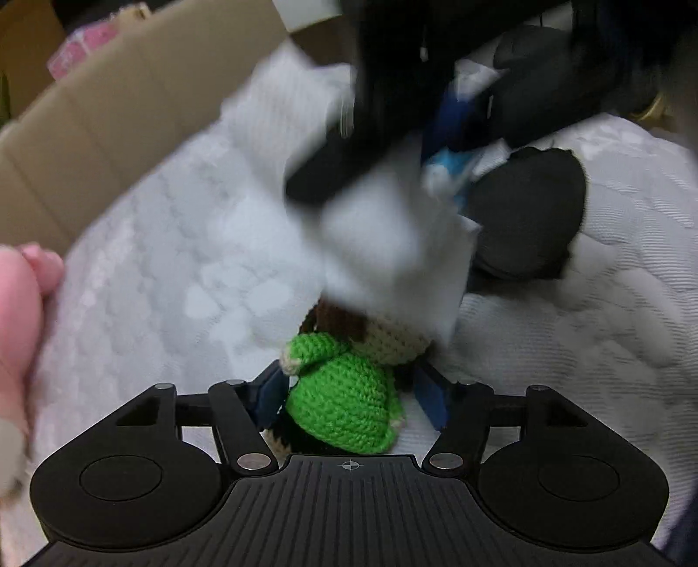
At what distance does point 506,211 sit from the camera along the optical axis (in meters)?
0.21

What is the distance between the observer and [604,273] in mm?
181

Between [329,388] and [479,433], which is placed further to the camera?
[329,388]

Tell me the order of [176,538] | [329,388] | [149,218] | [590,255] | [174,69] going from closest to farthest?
1. [176,538]
2. [329,388]
3. [590,255]
4. [149,218]
5. [174,69]

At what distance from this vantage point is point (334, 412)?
0.12 metres

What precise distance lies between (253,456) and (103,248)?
565 millimetres

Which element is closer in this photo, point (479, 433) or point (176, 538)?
point (176, 538)

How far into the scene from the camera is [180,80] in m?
0.54

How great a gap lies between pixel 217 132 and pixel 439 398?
0.65 metres

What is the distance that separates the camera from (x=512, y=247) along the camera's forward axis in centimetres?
19.3

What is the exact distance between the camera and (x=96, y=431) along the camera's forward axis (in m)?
0.06

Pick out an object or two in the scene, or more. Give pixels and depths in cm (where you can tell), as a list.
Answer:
- white quilted sheet [152,261]: 35.3 cm
- cardboard box [109,122]: 48.7 cm
- crochet doll [344,401]: 11.7 cm
- white cloth [392,253]

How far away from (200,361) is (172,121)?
0.62 m

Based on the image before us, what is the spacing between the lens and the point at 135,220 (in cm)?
44.9

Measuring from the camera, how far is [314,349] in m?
0.12

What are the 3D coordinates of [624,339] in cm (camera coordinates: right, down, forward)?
(17.2, 3.3, 15.1)

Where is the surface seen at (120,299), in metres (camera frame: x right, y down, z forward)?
(-0.287, 0.015, 0.331)

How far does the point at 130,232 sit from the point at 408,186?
1.682 ft
